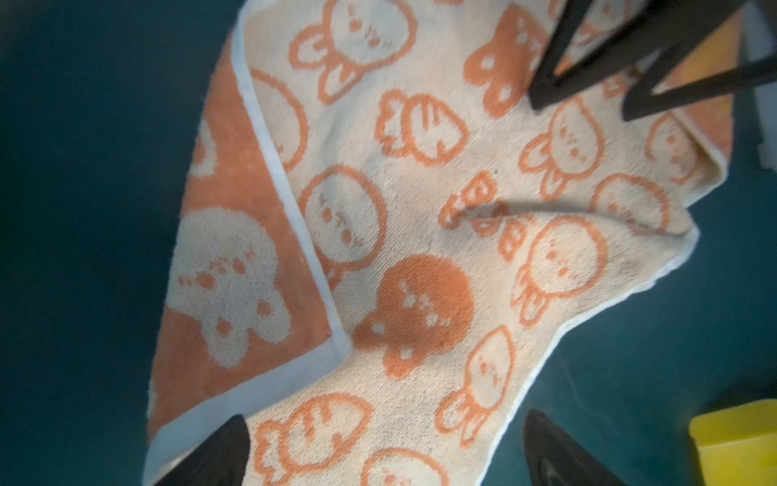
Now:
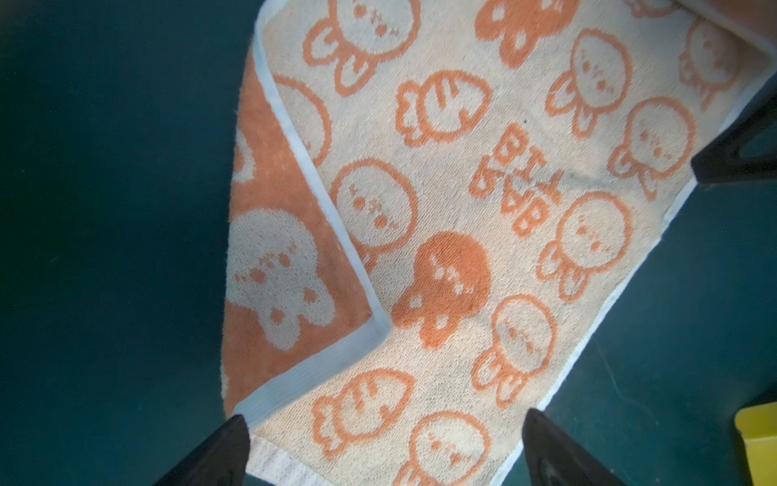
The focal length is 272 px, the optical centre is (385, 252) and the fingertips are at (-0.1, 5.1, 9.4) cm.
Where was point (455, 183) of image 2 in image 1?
[424, 209]
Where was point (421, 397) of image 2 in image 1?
[378, 428]
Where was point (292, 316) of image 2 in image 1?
[241, 329]
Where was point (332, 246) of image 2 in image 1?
[295, 257]
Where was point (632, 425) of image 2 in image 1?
[594, 436]
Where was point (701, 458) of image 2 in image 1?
[659, 467]
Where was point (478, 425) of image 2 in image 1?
[437, 467]
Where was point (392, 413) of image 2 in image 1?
[345, 442]
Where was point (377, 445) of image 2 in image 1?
[325, 477]
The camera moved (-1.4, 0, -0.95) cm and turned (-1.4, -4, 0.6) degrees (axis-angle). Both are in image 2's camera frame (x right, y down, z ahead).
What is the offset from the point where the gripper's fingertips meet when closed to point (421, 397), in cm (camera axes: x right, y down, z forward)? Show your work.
Same point in image 1: (378, 428)
Lens distortion: small
Corrected for the turn = (378, 428) rotated by (1.4, 4, -0.6) degrees = (399, 419)
Disparity in x = 399 - 421 = -22 px
Pixels from centre = 399 - 385 = 14 px
Depth = (focal length · move right - pixels from centre · move ahead) / disparity = (272 · (-1.4) - 14 · (-0.95)) / (-22) = (-380.8 - (-13.3)) / (-22) = -367.5 / (-22) = 16.7 cm
Right of the camera ≈ 2.3 cm
Down from the camera ≈ 8.3 cm
Offset = (right, down, depth) - fingertips = (2.3, 8.3, 16.7) - (-0.1, 5.1, 9.4) = (2.4, 3.2, 7.3) cm
Would the fingertips close on that exact spot? no
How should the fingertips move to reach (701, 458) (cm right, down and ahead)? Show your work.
Same point in image 1: (659, 467)
Lens distortion: small
Corrected for the turn = (659, 467) rotated by (1.4, 4, -0.6) degrees = (697, 469)
Disparity in y = 469 - 458 = 11 px
Pixels from centre = 469 - 252 = 217 px
Depth = (focal length · move down - pixels from centre · move ahead) / disparity = (272 · 0 - 217 · (-0.95)) / 11 = (0 - (-206.15)) / 11 = 206.15 / 11 = 18.7 cm
Right of the camera ≈ 21.9 cm
Down from the camera ≈ 13.2 cm
Offset = (right, down, depth) - fingertips = (21.9, 13.2, 18.7) - (-0.1, 5.1, 9.4) = (22.0, 8.1, 9.3) cm
Would the fingertips close on that exact spot? no
